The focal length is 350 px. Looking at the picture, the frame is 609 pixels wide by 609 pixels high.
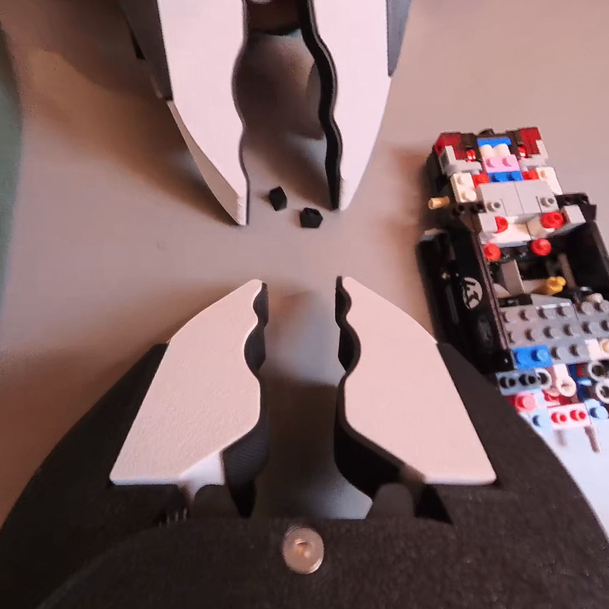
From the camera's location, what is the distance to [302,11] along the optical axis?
0.12 meters

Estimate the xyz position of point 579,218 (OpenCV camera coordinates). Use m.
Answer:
(0.115, -0.036, 0.147)

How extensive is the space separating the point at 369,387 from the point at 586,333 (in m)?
0.11

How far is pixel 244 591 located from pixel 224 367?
48 mm

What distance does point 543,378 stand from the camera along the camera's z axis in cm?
13.6

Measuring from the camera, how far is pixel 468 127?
0.624 feet

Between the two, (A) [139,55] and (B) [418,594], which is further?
(A) [139,55]

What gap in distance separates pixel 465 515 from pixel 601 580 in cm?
1.8

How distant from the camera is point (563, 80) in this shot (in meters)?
0.20

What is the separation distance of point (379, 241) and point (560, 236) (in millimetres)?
80

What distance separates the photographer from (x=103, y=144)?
172mm

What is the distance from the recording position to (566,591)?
1.92 inches

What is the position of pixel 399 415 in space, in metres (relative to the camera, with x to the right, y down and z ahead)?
(0.020, 0.024, 0.074)

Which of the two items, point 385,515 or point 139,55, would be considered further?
point 139,55

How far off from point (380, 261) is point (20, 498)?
0.15 meters

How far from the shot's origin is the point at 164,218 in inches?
6.46

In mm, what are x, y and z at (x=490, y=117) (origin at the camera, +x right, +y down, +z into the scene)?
(102, -103, 193)

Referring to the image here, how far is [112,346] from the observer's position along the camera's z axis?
146 mm

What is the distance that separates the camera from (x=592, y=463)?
5.76 inches
